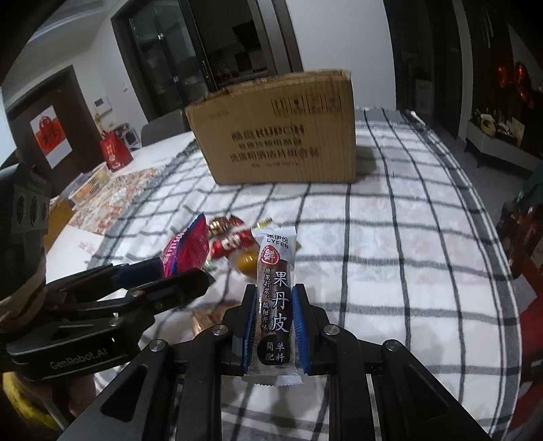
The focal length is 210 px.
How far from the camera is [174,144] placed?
0.696 m

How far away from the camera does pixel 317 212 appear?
0.843ft

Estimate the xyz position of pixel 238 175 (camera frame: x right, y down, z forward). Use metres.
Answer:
(-0.057, -0.093, 0.322)

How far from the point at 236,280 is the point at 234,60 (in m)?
4.065

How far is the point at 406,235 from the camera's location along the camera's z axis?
0.660 feet

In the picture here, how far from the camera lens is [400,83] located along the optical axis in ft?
7.068

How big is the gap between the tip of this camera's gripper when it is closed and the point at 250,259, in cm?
7.7

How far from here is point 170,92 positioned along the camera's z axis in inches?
56.56

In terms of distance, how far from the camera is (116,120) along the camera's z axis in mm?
1577

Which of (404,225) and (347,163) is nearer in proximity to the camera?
(404,225)

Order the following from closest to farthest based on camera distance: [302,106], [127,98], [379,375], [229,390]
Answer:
[379,375]
[229,390]
[302,106]
[127,98]

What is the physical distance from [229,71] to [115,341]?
4.187 meters

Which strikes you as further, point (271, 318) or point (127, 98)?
point (127, 98)

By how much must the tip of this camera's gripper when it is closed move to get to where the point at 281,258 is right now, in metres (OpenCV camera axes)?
(0.003, -0.021, 0.000)

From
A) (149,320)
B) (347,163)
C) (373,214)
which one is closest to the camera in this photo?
(149,320)

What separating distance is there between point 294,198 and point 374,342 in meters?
0.207

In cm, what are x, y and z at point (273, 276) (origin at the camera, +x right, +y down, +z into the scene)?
(-0.1, 2.5, 12.0)

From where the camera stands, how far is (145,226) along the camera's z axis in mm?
336

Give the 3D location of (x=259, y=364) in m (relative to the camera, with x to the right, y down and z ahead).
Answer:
(-0.007, 0.066, 0.091)

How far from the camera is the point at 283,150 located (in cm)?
26.6

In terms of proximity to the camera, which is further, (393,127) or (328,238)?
(393,127)

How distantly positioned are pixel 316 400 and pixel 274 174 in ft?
0.933

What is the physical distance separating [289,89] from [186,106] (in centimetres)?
186.1

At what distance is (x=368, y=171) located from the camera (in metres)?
0.295

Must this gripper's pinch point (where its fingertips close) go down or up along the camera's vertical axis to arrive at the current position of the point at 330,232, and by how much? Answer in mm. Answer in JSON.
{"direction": "up", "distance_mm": 38}

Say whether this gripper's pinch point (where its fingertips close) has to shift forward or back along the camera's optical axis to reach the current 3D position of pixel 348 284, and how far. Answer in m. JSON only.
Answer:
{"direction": "forward", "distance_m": 0.055}

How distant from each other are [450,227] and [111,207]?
74.7 cm
